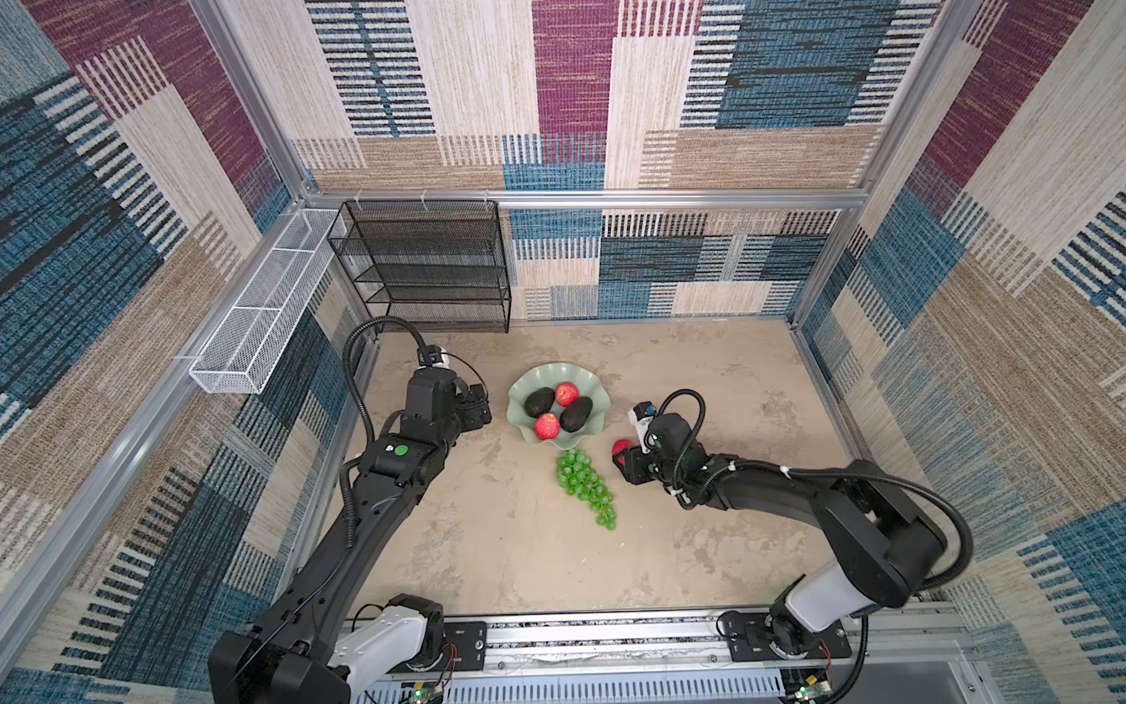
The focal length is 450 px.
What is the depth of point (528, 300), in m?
1.215
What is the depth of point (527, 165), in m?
0.926
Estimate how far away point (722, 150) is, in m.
0.911
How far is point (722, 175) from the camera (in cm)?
95.5
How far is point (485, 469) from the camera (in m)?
0.957
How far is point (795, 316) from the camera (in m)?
1.243
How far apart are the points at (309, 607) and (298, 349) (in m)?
0.679
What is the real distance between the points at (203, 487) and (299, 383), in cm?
29.3
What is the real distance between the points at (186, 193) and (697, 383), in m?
1.050
